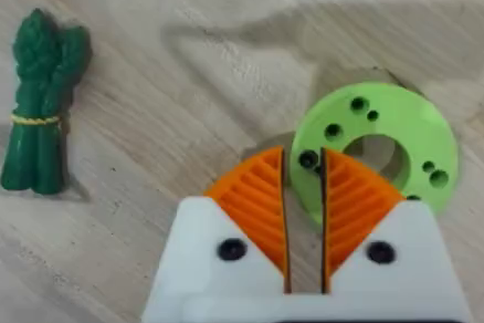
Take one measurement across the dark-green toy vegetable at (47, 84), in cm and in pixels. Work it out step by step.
Physical size ≈ 9.5 cm
Edges: (34, 192), (55, 22)
Size in pixels = sqrt((55 - 34)^2 + (192 - 22)^2) = 171 px
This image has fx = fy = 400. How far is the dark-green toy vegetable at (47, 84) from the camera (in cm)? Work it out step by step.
Distance from the camera = focal length * physical size / size in pixels = 400 * 9.5 / 171 = 22.2 cm
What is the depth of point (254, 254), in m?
0.14
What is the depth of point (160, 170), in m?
0.24
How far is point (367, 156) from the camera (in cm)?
23.2
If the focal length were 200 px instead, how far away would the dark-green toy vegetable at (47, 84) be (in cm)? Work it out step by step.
Distance from the camera = focal length * physical size / size in pixels = 200 * 9.5 / 171 = 11.1 cm
